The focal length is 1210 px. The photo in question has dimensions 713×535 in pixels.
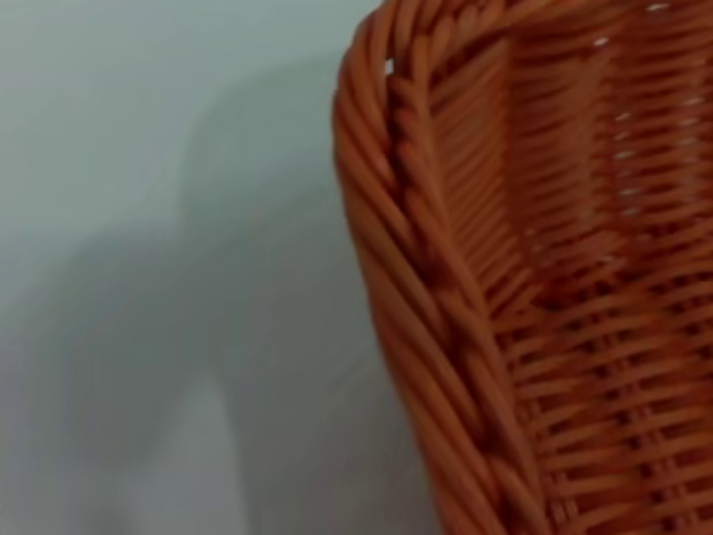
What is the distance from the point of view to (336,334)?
292 millimetres

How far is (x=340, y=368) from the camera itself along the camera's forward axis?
0.289 meters

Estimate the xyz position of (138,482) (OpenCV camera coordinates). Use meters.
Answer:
(-0.049, 0.048, 0.274)

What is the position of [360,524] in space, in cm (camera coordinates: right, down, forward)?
(0.1, 5.7, 27.6)

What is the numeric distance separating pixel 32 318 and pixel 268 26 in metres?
0.099

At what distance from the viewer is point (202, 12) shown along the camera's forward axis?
1.046ft

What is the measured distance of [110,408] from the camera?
28.0 cm

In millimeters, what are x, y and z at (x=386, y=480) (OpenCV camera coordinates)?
(7, 48, 281)

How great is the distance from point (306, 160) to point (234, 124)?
0.068 feet

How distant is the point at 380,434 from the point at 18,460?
8.2 cm

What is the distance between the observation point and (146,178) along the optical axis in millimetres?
301

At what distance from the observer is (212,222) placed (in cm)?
29.9

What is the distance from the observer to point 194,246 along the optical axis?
11.65 inches

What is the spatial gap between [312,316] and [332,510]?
4.6 cm

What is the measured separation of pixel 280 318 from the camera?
29.2cm

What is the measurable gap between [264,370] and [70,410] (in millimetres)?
46

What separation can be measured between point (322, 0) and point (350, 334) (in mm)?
93

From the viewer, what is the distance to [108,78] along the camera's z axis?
309 millimetres
